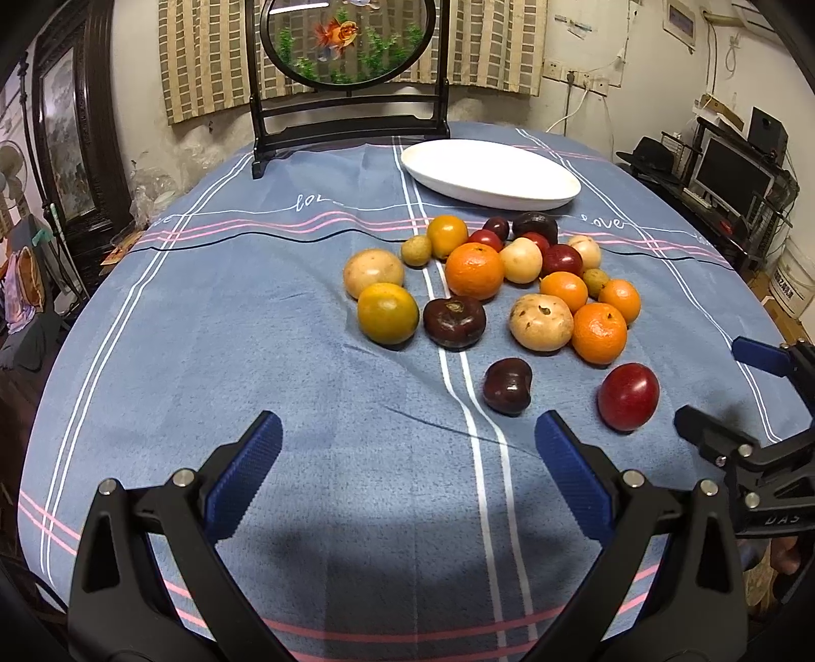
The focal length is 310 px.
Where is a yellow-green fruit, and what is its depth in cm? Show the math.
Position in the image: (417, 251)
Opposite edges: (400, 251), (431, 251)
Size in the image = 431 - 400 = 31 px
Actual size: about 2.6 cm
Distance from the camera = focal length * actual size / size in the image = 310 * 2.6 / 31 = 26.0 cm
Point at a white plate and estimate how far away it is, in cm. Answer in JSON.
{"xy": [496, 175], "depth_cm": 42.0}
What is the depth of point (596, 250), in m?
0.256
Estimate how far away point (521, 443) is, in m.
0.143
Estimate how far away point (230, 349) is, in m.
0.198
